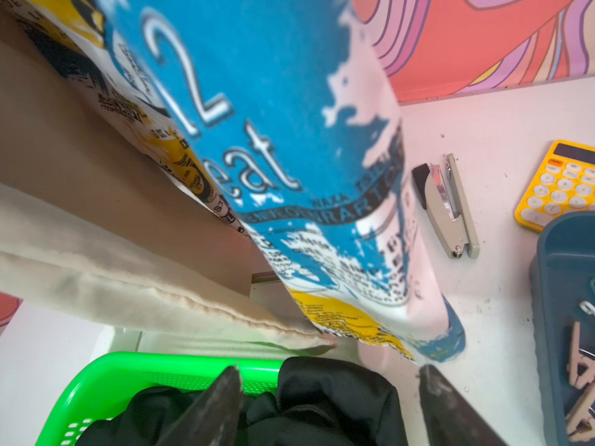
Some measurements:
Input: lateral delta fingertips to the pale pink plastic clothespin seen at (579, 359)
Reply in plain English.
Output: The sideways correction needed to align the end effector with the pale pink plastic clothespin seen at (579, 359) is 9.6in to the right.
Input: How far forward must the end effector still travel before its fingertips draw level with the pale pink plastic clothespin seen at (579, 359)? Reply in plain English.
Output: For the fingertips to be even with the pale pink plastic clothespin seen at (579, 359), the arm must advance 4.5in.
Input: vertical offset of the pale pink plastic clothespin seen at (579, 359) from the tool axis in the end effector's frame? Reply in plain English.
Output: The up/down offset of the pale pink plastic clothespin seen at (579, 359) from the tool axis, in the gripper's frame, is 5.1in down.
